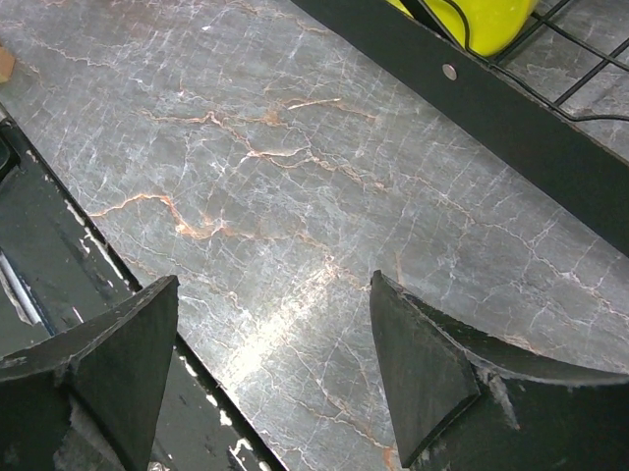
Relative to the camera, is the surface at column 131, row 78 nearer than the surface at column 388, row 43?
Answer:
no
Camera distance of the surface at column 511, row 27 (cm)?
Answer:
roughly 19.8 cm
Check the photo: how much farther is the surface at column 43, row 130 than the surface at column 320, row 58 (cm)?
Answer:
roughly 4.5 cm
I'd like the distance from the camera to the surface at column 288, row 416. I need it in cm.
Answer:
roughly 21.5 cm
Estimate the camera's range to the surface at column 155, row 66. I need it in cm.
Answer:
roughly 31.7 cm
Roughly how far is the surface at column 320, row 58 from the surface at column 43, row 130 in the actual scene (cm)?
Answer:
roughly 23.0 cm
